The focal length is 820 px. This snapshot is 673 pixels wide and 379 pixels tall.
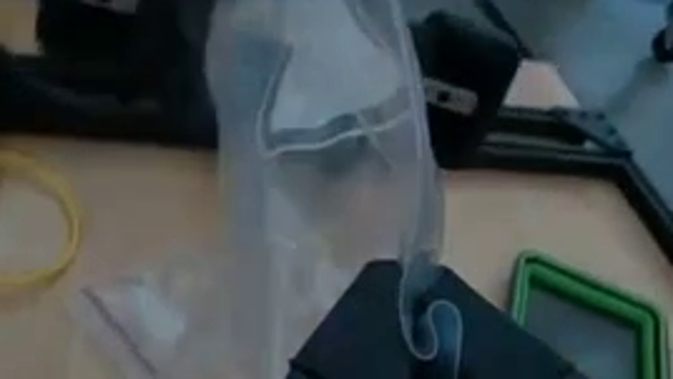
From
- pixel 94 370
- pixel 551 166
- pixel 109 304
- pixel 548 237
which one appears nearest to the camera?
pixel 94 370

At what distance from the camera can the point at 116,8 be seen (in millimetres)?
326

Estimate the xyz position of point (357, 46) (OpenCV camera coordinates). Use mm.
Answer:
(5, -33, 186)

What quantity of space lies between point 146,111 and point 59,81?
64 millimetres

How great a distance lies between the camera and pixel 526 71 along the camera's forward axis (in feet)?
2.807

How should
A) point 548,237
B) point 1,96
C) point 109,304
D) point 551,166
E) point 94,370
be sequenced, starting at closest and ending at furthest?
point 94,370 → point 109,304 → point 1,96 → point 548,237 → point 551,166

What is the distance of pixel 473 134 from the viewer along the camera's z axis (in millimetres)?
345

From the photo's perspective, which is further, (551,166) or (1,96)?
(551,166)

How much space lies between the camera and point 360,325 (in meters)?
0.083

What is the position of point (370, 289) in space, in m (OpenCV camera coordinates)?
(0.004, 0.011, 0.093)

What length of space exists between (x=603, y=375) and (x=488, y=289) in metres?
0.094

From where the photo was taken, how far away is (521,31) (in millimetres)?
2782

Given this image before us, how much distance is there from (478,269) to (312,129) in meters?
0.431

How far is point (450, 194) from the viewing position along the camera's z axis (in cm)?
65.5

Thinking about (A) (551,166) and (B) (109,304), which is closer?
(B) (109,304)

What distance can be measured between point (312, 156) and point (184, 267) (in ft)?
1.131

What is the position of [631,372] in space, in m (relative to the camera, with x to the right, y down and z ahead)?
(0.198, 0.123, 0.556)

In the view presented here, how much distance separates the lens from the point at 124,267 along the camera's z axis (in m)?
0.499

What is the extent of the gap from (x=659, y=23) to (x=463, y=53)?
3179 millimetres

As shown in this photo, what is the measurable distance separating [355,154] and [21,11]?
0.562 meters

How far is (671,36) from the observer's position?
3009 millimetres

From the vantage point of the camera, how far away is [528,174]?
71.1 centimetres

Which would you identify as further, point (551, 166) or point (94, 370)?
point (551, 166)
